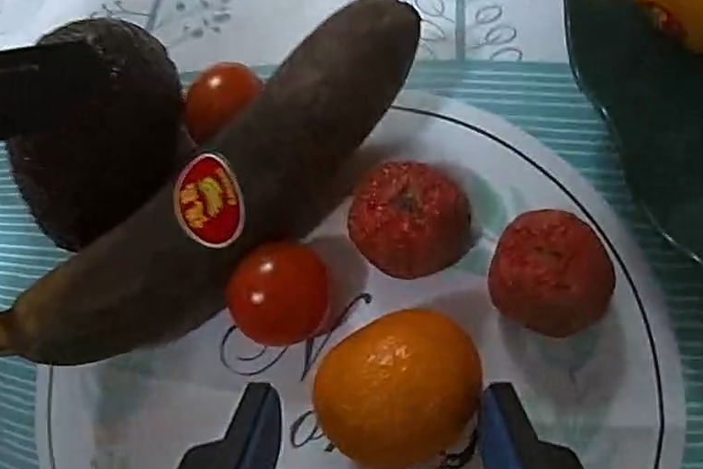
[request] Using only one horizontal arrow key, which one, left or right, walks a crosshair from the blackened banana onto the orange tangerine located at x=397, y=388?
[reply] Right.
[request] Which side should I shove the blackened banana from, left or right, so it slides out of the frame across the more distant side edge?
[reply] Left.
